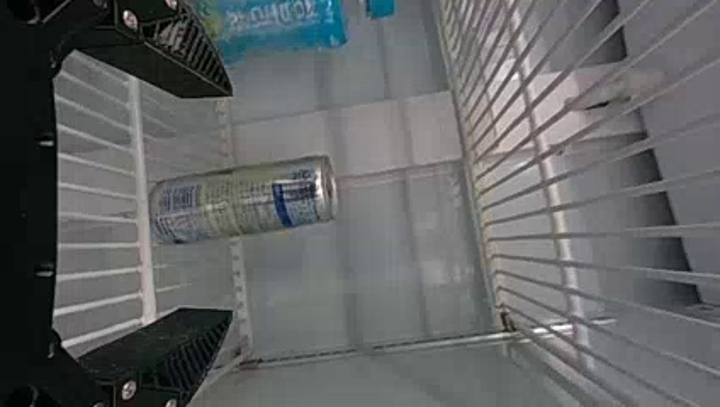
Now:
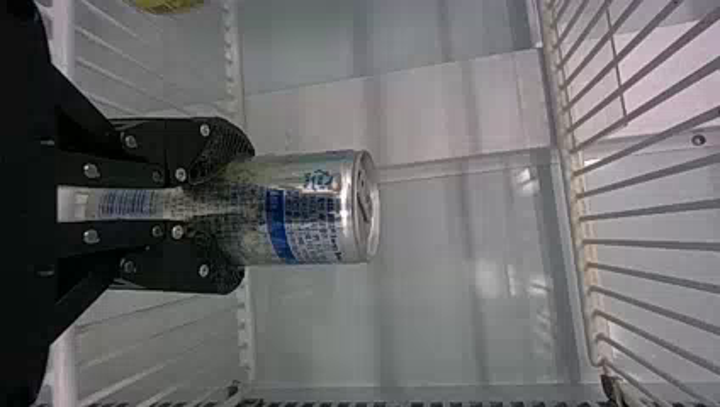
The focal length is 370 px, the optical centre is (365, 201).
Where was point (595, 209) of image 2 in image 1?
[491, 200]
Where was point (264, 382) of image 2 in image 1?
[259, 347]
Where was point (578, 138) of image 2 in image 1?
[477, 152]
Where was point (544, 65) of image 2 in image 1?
[455, 103]
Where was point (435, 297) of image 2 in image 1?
[388, 272]
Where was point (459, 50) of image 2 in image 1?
[397, 90]
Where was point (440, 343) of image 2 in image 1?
[393, 305]
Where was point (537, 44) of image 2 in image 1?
[450, 89]
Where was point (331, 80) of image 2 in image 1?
[303, 113]
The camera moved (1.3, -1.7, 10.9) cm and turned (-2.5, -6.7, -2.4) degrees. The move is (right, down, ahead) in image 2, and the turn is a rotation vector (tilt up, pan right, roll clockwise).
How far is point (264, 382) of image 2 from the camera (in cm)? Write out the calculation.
Same point in image 1: (259, 347)
Lens distortion: small
Without the rotation = (259, 347) rotated by (2.5, 6.7, 2.4) degrees = (300, 322)
Disparity in y = 322 - 382 = -60 px
Pixels from centre = 322 - 201 = 121 px
Depth = (focal length × move down - pixels from centre × move ahead) / disparity = (370 × (-1.7) - 121 × 10.9) / (-60) = (-629 - 1318.9) / (-60) = -1947.9 / (-60) = 32.5 cm
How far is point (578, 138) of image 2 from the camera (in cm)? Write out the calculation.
Same point in image 1: (477, 152)
Lens distortion: small
Without the rotation = (477, 152) rotated by (2.5, 6.7, 2.4) degrees = (530, 139)
Disparity in x = 530 - 578 = -48 px
Pixels from centre = 530 - 365 = 165 px
Depth = (focal length × move right - pixels from centre × move ahead) / disparity = (370 × 1.3 - 165 × 10.9) / (-48) = (481 - 1798.5) / (-48) = -1317.5 / (-48) = 27.4 cm
